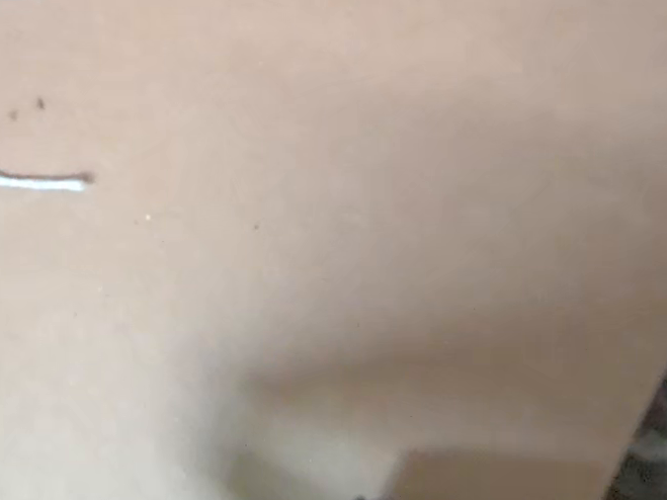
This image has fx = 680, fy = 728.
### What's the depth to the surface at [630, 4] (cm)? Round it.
Approximately 9cm.

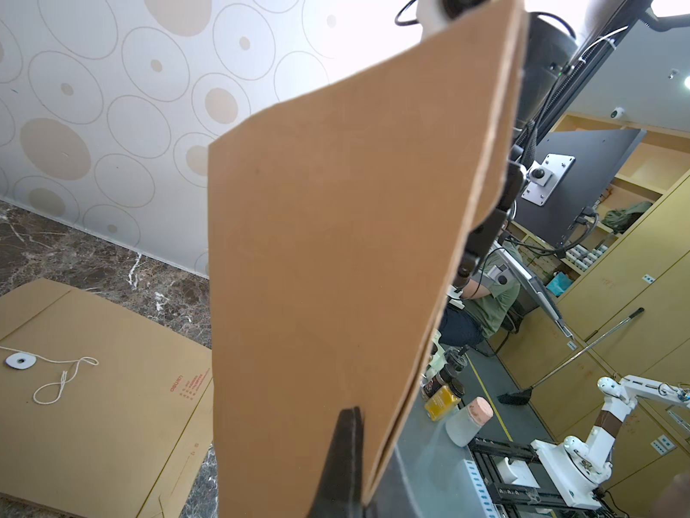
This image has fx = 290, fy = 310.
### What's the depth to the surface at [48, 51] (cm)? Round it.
Approximately 51cm.

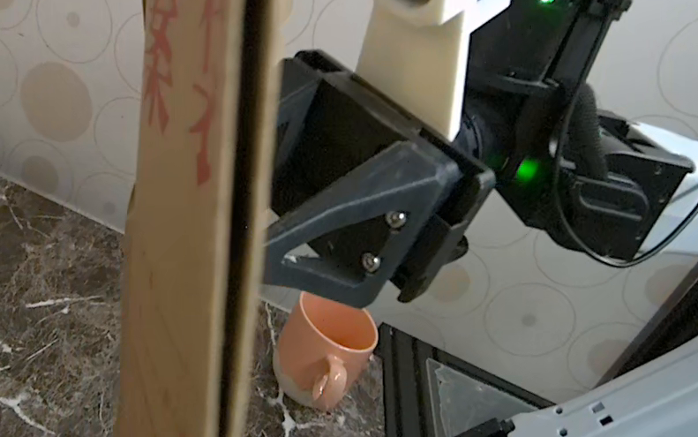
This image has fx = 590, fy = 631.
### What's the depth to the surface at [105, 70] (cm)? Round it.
Approximately 71cm.

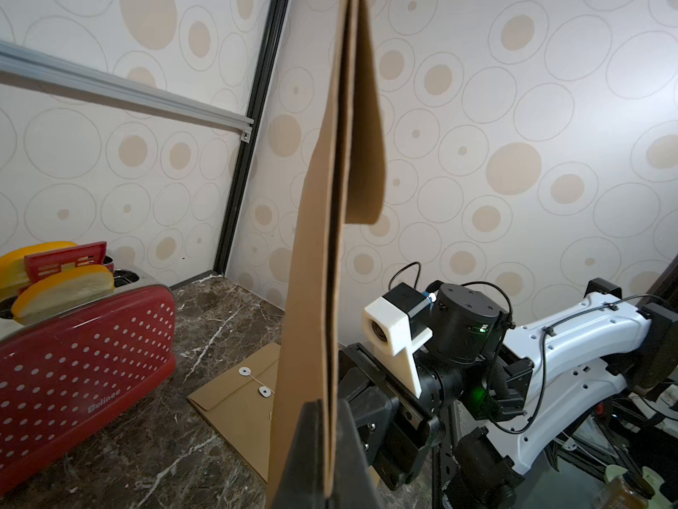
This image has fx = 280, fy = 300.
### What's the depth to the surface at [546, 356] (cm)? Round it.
Approximately 35cm.

